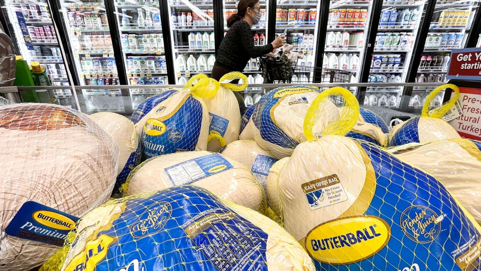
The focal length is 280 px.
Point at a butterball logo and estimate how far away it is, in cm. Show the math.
Pixel: (348, 239)
Edges: (306, 247), (389, 231)
Size in pixels = √((389 - 306)² + (247 - 231)²) = 85 px
True size ≈ 14.4 cm
Distance from the camera = focal length · true size / size in pixels = 280 · 14.4 / 85 = 47.4 cm
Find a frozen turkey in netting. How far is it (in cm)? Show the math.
Pixel: (199, 175)
Edges: (132, 170), (260, 185)
Size in pixels = √((260 - 132)² + (185 - 170)²) = 129 px
True size ≈ 30.5 cm
Distance from the camera = focal length · true size / size in pixels = 280 · 30.5 / 129 = 66.2 cm
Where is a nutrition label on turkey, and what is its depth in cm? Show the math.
Pixel: (197, 169)
Edges: (169, 176), (228, 162)
Size in pixels = √((228 - 169)² + (176 - 162)²) = 61 px
True size ≈ 14.5 cm
Distance from the camera = focal length · true size / size in pixels = 280 · 14.5 / 61 = 66.6 cm
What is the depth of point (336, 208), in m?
0.494
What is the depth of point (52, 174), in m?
0.503
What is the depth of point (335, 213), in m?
0.492
